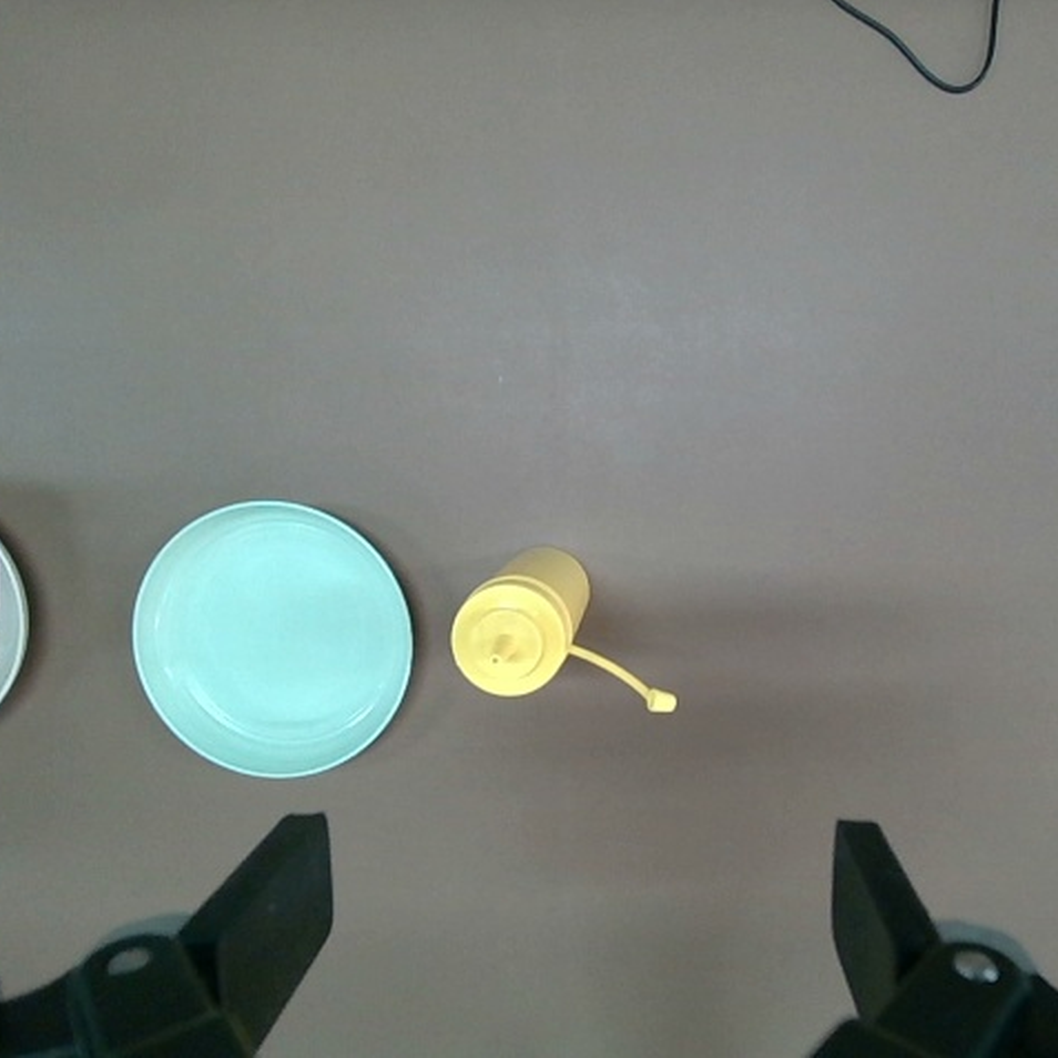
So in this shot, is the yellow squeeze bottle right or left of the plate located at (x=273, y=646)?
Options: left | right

right

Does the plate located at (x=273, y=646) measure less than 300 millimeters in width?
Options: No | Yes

Yes

